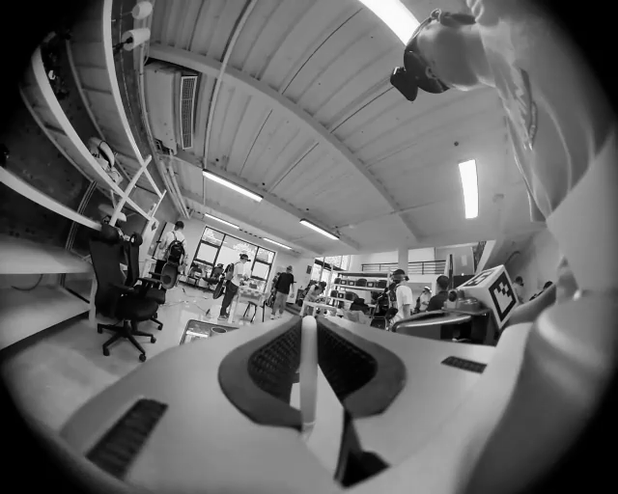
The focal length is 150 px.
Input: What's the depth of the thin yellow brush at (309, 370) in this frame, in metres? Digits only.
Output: 0.07
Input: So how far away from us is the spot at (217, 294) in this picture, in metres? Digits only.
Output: 2.77
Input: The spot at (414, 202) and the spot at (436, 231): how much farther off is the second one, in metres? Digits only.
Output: 0.54
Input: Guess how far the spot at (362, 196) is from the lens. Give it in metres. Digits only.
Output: 2.56
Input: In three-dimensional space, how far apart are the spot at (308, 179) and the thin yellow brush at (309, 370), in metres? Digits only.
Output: 2.74
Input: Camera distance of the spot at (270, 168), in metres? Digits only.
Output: 2.37
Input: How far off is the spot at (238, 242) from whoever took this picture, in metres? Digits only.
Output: 5.31
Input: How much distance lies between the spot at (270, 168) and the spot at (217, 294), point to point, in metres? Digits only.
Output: 2.78
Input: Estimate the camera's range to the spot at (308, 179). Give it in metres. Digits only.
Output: 2.49
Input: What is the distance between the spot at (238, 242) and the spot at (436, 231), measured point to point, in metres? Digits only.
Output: 6.30
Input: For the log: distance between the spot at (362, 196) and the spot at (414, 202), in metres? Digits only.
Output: 0.99
